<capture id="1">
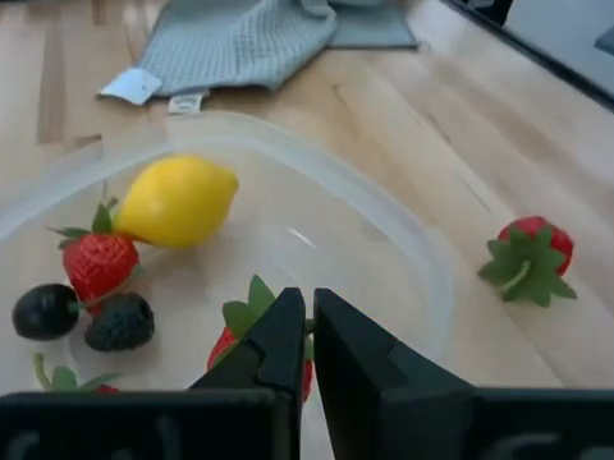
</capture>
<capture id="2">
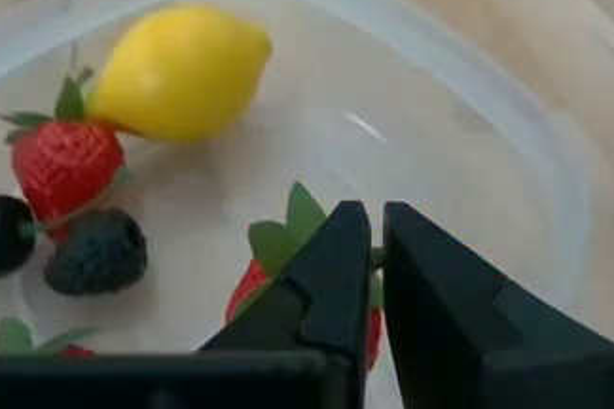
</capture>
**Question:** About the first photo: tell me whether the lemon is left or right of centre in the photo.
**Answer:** Left

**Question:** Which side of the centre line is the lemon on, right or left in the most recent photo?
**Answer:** Left

